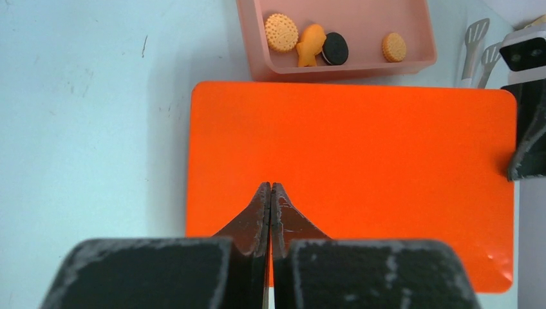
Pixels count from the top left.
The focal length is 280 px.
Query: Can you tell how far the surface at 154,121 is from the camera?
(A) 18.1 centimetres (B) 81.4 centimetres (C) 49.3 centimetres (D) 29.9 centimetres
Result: (D) 29.9 centimetres
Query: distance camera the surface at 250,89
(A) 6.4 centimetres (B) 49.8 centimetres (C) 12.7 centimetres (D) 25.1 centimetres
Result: (D) 25.1 centimetres
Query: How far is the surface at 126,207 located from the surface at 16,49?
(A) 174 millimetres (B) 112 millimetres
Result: (A) 174 millimetres
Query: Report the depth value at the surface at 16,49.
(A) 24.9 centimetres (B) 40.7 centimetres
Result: (A) 24.9 centimetres
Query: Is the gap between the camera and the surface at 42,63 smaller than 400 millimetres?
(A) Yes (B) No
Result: (A) Yes
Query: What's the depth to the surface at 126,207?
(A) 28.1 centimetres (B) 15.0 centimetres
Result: (A) 28.1 centimetres
